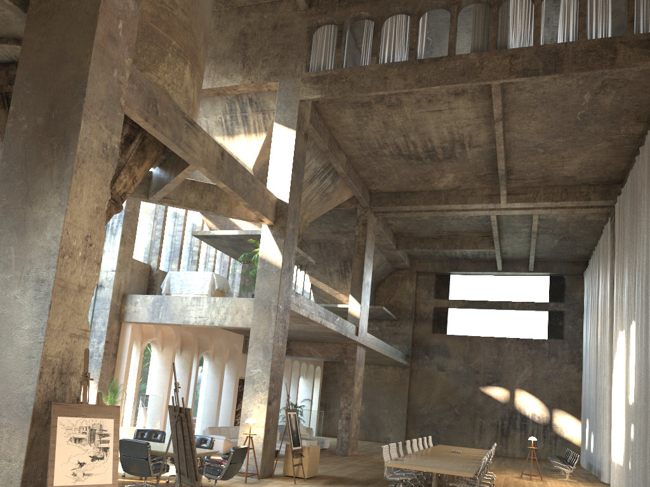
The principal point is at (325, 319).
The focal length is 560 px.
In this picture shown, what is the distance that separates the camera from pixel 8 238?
241 inches

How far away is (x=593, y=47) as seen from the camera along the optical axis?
1122cm

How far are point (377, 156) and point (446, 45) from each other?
4.73m

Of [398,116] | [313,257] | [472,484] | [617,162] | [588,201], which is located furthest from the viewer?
[313,257]

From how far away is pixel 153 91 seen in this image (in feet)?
28.1

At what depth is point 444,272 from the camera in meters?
28.4

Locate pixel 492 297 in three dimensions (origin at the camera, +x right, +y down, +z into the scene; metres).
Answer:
(16.49, -2.09, 55.01)

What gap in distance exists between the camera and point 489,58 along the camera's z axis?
11.9 metres

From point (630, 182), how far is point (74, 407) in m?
15.2

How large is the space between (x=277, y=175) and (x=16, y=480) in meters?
9.26

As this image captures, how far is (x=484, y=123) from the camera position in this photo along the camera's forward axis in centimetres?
1467

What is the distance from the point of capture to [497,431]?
26.3 metres

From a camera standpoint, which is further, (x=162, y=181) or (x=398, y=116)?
(x=398, y=116)

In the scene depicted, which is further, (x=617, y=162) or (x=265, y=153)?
(x=617, y=162)

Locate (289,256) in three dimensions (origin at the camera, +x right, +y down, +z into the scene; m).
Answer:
(-0.82, -1.46, 13.06)

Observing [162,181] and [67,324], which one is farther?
[162,181]

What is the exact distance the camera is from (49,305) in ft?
18.9

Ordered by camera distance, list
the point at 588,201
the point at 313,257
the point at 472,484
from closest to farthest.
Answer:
the point at 472,484 < the point at 588,201 < the point at 313,257

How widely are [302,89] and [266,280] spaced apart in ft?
15.4

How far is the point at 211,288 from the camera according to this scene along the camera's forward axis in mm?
14418

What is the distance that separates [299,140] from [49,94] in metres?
7.67

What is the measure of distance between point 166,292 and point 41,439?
367 inches

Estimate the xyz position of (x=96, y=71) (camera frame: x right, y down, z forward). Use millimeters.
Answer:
(-2551, -2770, 6236)
